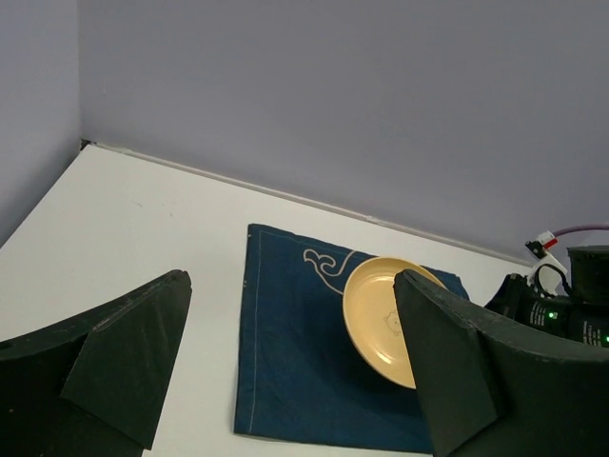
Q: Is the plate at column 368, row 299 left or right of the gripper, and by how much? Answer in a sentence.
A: It's 9.7 centimetres right.
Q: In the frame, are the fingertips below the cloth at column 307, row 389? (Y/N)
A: N.
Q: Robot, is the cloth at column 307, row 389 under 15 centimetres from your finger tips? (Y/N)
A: N
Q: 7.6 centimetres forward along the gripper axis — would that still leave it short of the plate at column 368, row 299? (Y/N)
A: Y
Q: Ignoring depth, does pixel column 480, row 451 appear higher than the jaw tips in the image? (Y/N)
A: N.
